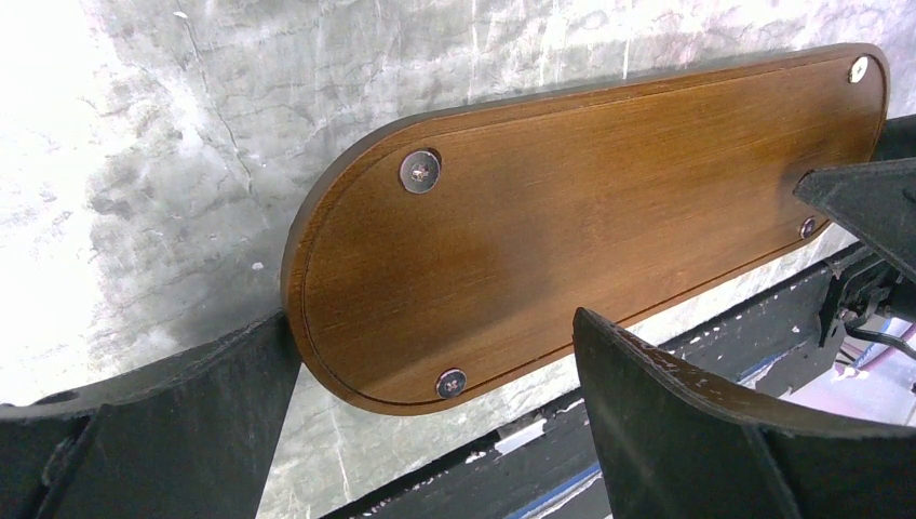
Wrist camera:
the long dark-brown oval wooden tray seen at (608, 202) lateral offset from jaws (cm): right 6.0
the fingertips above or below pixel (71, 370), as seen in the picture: above
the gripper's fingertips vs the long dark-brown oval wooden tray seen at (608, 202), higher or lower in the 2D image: lower
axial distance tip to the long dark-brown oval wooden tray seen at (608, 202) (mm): 42
